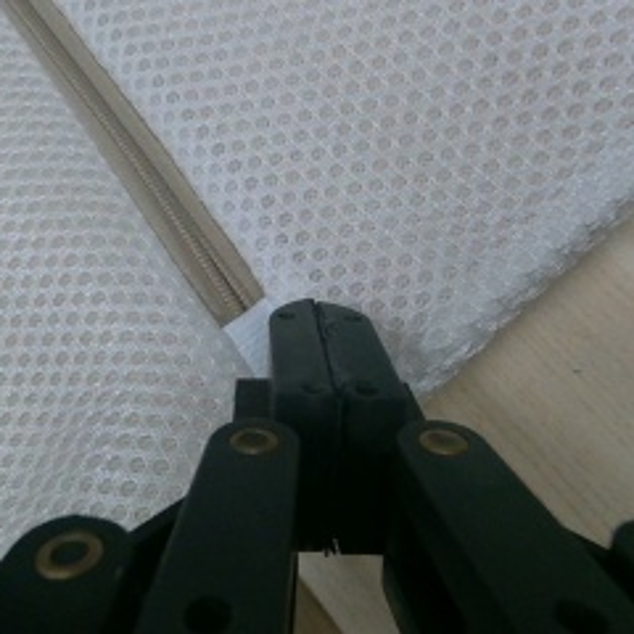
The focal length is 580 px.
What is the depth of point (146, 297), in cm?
12.0
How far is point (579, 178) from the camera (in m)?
0.103
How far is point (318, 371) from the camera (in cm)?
7.7
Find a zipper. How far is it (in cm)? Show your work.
Pixel: (199, 244)
Endpoints: (111, 164), (152, 135)
Span in pixels = √((152 − 111)² + (164 − 135)²) = 50 px
True span ≈ 1.1 cm
Distance from the camera = focal length × true span ÷ span in pixels = 580 × 1.1 ÷ 50 = 12.8 cm
